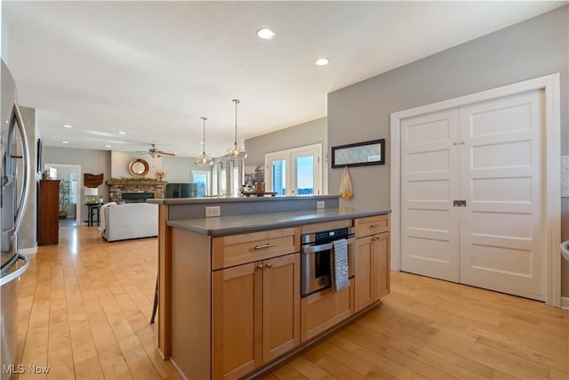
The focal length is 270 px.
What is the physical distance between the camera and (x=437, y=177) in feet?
10.6

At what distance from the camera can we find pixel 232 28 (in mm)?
2545

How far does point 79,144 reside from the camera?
8.50m

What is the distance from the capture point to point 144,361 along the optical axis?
1.75 meters

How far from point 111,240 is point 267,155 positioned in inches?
156

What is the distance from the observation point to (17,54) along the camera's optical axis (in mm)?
2922

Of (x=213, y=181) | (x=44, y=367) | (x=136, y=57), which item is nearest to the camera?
(x=44, y=367)

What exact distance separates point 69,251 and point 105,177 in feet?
17.8

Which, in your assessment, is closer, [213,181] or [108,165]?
[108,165]

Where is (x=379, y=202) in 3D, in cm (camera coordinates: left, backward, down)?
(-130, -375, 17)

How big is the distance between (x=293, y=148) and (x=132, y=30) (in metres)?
4.18

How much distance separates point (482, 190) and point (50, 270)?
550 cm

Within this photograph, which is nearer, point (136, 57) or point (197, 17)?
point (197, 17)

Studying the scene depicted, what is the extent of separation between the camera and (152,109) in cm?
496

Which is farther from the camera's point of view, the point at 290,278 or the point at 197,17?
the point at 197,17

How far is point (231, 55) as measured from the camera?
120 inches

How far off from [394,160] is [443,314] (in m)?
1.88

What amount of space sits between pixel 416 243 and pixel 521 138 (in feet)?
5.06

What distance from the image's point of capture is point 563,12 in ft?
7.82

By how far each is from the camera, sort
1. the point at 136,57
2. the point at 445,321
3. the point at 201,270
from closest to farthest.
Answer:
the point at 201,270, the point at 445,321, the point at 136,57

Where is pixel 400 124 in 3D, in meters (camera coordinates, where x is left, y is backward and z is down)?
(-1.50, -3.52, -0.85)

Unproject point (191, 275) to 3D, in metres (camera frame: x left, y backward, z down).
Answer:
(0.51, -1.51, 0.47)

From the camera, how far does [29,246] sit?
4.79 metres
